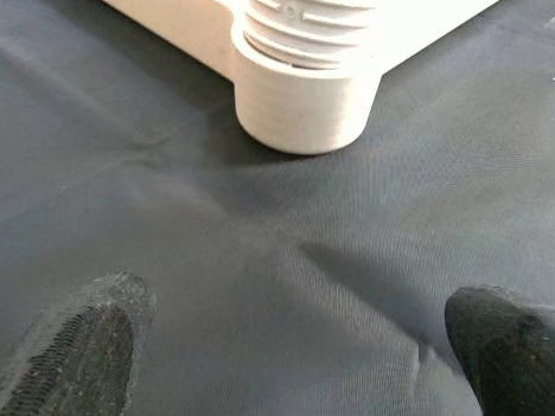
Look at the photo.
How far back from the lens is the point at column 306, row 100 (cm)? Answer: About 17 cm.
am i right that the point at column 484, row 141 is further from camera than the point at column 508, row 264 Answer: Yes.
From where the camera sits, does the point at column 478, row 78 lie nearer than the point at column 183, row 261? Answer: No.
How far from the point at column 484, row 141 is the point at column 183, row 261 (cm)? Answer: About 14 cm.
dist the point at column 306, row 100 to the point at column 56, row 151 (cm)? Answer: About 10 cm.
